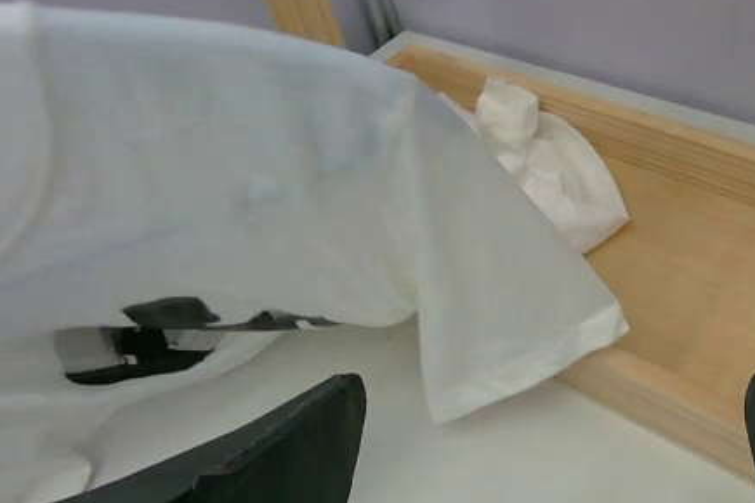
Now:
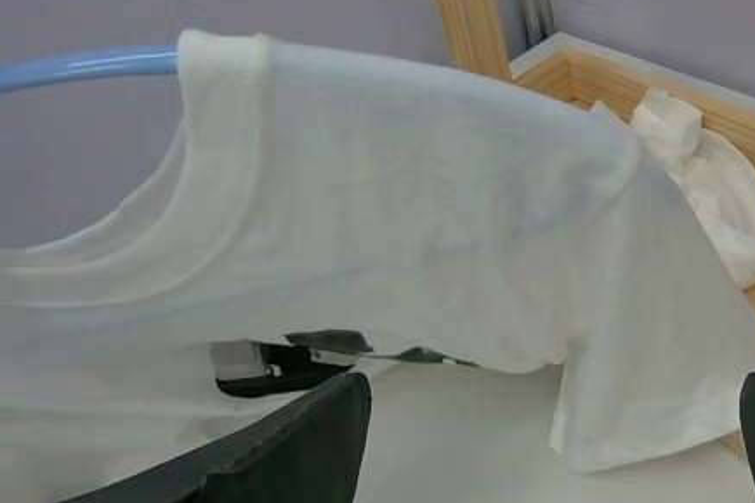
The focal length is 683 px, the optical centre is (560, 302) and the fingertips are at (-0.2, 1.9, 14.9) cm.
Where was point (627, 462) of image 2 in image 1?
[484, 403]
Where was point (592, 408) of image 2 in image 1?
[438, 349]
